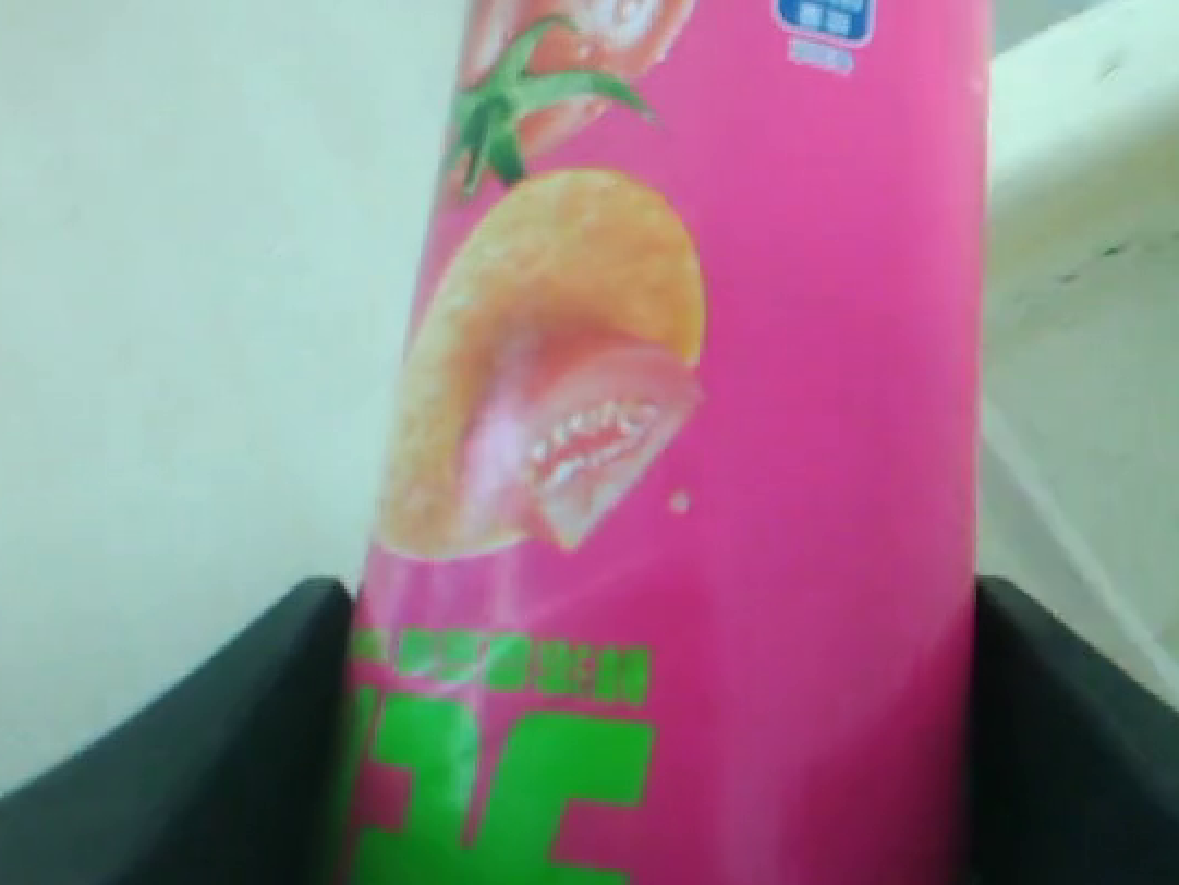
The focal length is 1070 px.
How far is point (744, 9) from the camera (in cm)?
9.9
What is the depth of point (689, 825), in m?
0.075
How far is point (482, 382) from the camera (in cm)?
9.4
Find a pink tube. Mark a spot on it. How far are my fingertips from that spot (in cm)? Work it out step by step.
Where the fingertips would meet: pixel (656, 653), depth ≈ 12.0 cm
Pink tube: pixel (667, 615), depth ≈ 8.3 cm
Ahead = object depth − fingertip depth = 8.3 − 12.0 = -3.7 cm
Right of the fingertips ≈ 0.1 cm
Down from the fingertips ≈ -1.3 cm
Total distance = √(ahead² + right² + down²) = √((-3.7)² + 0.1² + (-1.3)²) = 3.9 cm
